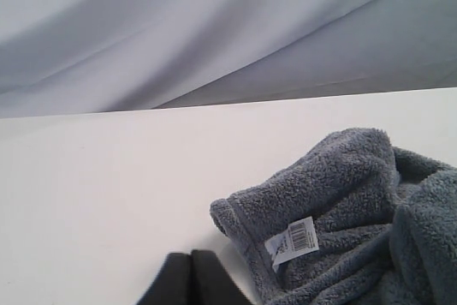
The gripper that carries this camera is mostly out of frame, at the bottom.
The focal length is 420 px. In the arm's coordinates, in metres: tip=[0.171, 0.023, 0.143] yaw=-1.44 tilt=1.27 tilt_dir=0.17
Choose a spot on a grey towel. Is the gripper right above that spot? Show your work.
Grey towel: pixel (379, 290)
Spot straight below the gripper: below the picture
Offset right in the picture ≈ 0.102 m
Offset up in the picture ≈ 0.092 m
Picture right, in the arm's axes = (cos(yaw), sin(yaw)) = (cos(-1.44), sin(-1.44)) = (0.130, -0.991)
Picture up, in the arm's axes = (-sin(yaw), cos(yaw)) = (0.991, 0.130)
Move = offset right × picture right + offset up × picture up = 0.102 × (0.130, -0.991) + 0.092 × (0.991, 0.130) = (0.104, -0.089) m
Goal = tip + move = (0.171, 0.023) + (0.104, -0.089) = (0.275, -0.066) m
Distance to move = √(0.104² + (-0.089)²) = 0.137 m
Lined up (within 0.02 m)? 0.137 ≥ 0.02, so no
